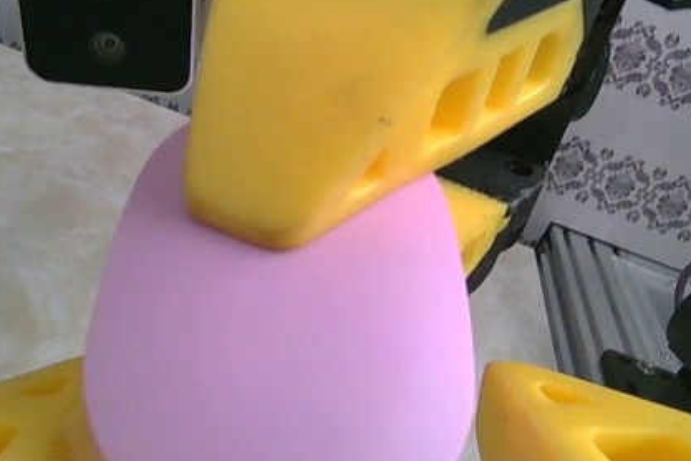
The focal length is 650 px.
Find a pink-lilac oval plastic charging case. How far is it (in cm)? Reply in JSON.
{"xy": [284, 397], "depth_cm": 6.3}
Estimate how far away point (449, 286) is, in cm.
7.4
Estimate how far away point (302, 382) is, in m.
0.06
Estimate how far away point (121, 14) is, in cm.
15.3
